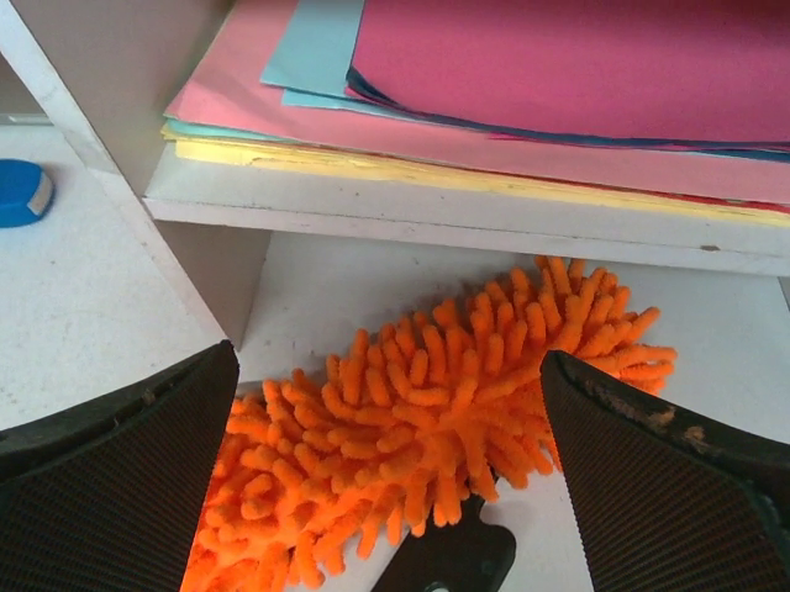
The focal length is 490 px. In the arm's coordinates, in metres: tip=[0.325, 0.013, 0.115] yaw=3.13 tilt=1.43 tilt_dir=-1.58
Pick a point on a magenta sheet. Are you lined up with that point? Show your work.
Magenta sheet: pixel (689, 70)
Spot straight below the gripper: (390, 425)
Offset right in the picture: about 0.112 m
Offset up in the picture: about 0.106 m
Picture right, in the arm's axes = (cos(yaw), sin(yaw)) = (cos(3.13), sin(3.13)) = (-1.000, 0.012)
Picture up, in the arm's axes = (-sin(yaw), cos(yaw)) = (-0.012, -1.000)
Move = offset right * picture right + offset up * picture up = 0.112 * (-1.000, 0.012) + 0.106 * (-0.012, -1.000) = (-0.113, -0.105) m
Goal = tip + move = (0.325, 0.013) + (-0.113, -0.105) = (0.212, -0.092) m
Distance to move = sqrt((-0.113)^2 + (-0.105)^2) = 0.154 m
Lined up (within 0.02 m)? 0.154 >= 0.02, so no
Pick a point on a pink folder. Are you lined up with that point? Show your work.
Pink folder: pixel (224, 95)
Spot straight below the gripper: (390, 425)
Offset right in the picture: about -0.056 m
Offset up in the picture: about 0.081 m
Picture right, in the arm's axes = (cos(yaw), sin(yaw)) = (cos(3.13), sin(3.13)) = (-1.000, 0.012)
Picture up, in the arm's axes = (-sin(yaw), cos(yaw)) = (-0.012, -1.000)
Move = offset right * picture right + offset up * picture up = -0.056 * (-1.000, 0.012) + 0.081 * (-0.012, -1.000) = (0.055, -0.082) m
Goal = tip + move = (0.325, 0.013) + (0.055, -0.082) = (0.380, -0.069) m
Distance to move = sqrt(0.055^2 + (-0.082)^2) = 0.099 m
Lined up (within 0.02 m)? 0.099 >= 0.02, so no
